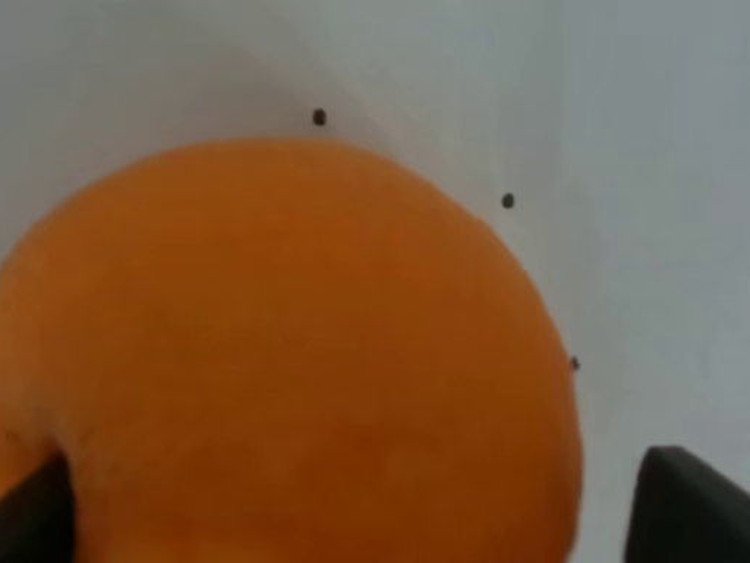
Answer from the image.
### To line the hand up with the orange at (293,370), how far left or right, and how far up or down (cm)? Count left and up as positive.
[+0.9, +3.0]

